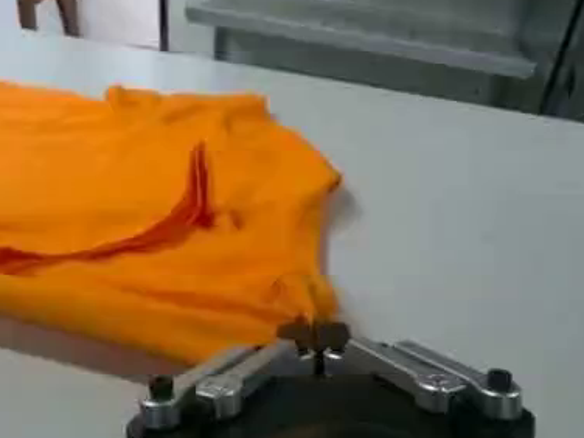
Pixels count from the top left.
> Judging from the image, how far is the spot at pixel (170, 205) from the shirt located at (30, 191)? Give it in centimeters. Digits only.
9.5
> Out of the spot at pixel (212, 215) and the spot at pixel (490, 353), which one is the farther away?
spot at pixel (212, 215)
> Estimate how far the spot at pixel (58, 70) lies from the spot at pixel (516, 306) in the physical scene. Give it in centimeters. Digits only.
53.4
> How far does the shirt located at (30, 191) lie from the point of view of this shot? Give it in centimeters. Digits only.
34.5
> Looking at this photo, is the spot at pixel (444, 219) or the spot at pixel (516, 306) farther from where the picture was taken?
spot at pixel (444, 219)
